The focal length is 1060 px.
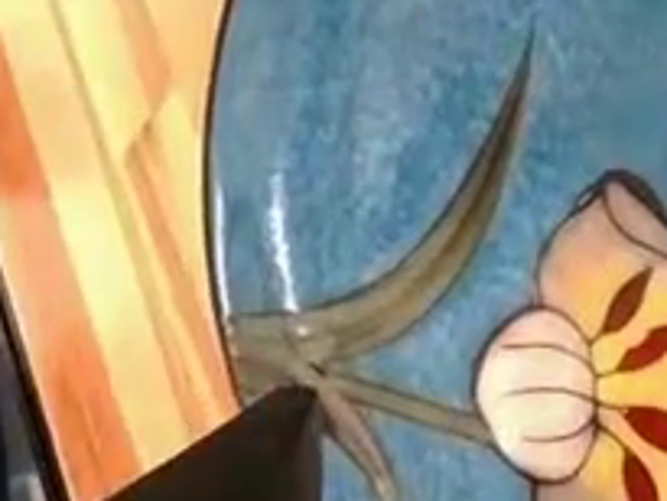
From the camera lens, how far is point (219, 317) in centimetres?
29.5

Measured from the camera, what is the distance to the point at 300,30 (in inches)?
10.54

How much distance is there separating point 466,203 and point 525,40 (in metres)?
0.039

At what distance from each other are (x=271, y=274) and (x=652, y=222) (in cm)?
11.4

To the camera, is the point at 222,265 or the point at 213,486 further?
the point at 222,265

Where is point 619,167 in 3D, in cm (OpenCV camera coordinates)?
(5.8, -1.7, 20.8)

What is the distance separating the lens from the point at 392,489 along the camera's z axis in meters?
0.254

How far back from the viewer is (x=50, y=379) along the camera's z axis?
402mm

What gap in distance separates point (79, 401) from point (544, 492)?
0.210 m

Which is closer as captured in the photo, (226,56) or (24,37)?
(226,56)

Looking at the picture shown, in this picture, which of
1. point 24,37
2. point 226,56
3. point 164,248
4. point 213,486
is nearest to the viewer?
point 213,486

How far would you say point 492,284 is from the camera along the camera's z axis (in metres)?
0.234

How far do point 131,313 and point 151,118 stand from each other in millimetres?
64

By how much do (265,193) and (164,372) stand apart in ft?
0.291

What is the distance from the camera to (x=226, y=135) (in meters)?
0.287

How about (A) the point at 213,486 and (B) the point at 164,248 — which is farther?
(B) the point at 164,248

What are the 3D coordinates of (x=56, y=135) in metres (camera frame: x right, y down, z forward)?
(-0.097, -0.041, 0.391)

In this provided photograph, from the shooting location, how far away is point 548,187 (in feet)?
0.729

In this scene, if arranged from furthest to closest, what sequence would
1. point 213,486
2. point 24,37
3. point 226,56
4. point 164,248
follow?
1. point 24,37
2. point 164,248
3. point 226,56
4. point 213,486

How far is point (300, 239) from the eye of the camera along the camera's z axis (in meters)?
0.278

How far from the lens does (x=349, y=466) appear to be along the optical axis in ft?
0.866

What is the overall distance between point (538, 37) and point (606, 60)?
1.8 cm

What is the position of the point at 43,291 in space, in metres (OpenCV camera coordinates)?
(-0.105, 0.015, 0.404)
